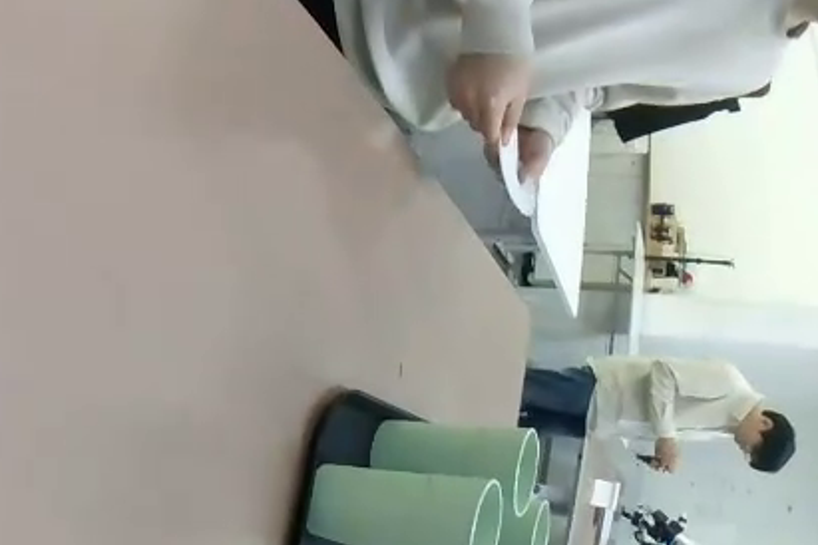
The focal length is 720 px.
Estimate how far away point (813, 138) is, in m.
4.10
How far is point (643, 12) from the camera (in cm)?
65.9
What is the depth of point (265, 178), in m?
0.53
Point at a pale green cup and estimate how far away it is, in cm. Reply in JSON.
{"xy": [436, 522], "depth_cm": 55.3}
